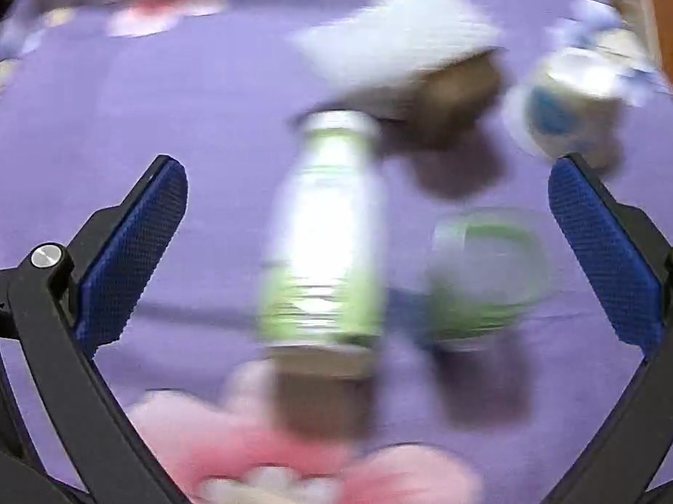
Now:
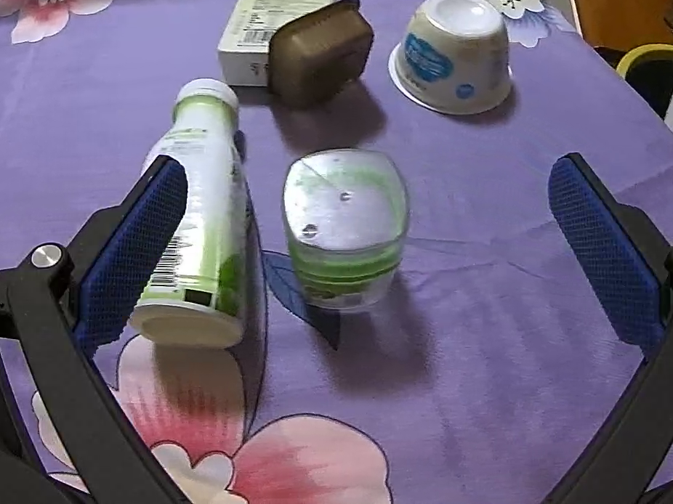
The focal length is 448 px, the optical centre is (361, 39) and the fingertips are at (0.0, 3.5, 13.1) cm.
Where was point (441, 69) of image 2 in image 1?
[565, 124]
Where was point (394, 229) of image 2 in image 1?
[534, 281]
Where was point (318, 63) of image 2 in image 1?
[458, 107]
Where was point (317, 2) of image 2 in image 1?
[454, 43]
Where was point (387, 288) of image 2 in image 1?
[504, 331]
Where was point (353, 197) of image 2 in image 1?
[497, 248]
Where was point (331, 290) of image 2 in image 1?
[463, 333]
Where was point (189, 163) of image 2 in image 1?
[334, 199]
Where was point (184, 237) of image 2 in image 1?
[343, 280]
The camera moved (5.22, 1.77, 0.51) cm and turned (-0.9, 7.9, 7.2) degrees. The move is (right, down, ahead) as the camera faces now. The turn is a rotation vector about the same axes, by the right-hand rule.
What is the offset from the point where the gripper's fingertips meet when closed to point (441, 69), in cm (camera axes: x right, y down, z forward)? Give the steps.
Same point in image 1: (565, 124)
Lens distortion: too large to triangulate
Depth by eye ≈ 28.9 cm
Right of the camera = (x − centre x) × depth / focal length = (441 − 361) × 28.9 / 448 = 5.2 cm
Down from the camera = (y − centre y) × depth / focal length = (69 − 39) × 28.9 / 448 = 1.9 cm
Offset = (right, down, depth) − fingertips = (5.2, 1.9, 28.9) − (0.0, 3.5, 13.1) = (5.2, -1.6, 15.8) cm
Would closing now pinch that exact spot? no
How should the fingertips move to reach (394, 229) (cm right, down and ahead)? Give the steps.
Same point in image 1: (534, 281)
Lens distortion: too large to triangulate
Depth by eye ≈ 15.5 cm
Right of the camera ≈ 1.2 cm
Down from the camera ≈ 7.1 cm
Offset = (right, down, depth) − fingertips = (1.2, 7.1, 15.5) − (0.0, 3.5, 13.1) = (1.2, 3.6, 2.4) cm
Would closing now pinch that exact spot? no
